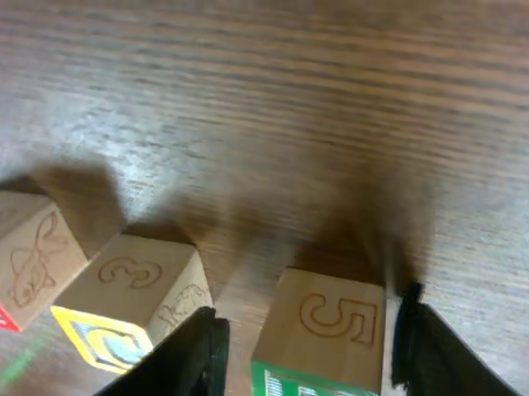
Scanning the image like a line of Arabic text, which would you come to first, the cube located at <317, 355> or the block located at <138, 290>?
The cube.
If your eyes travel up the frame, which of the cube located at <317, 355> or the block located at <138, 290> is the final one they meet?
The block.
Looking from the bottom of the picture upward, is the cube located at <317, 355> seen later than the block located at <138, 290>?
No.
If the gripper were lined up over the block located at <138, 290> but meant to reach the cube located at <317, 355>, which way should it shift in the image, right or left?
Right.
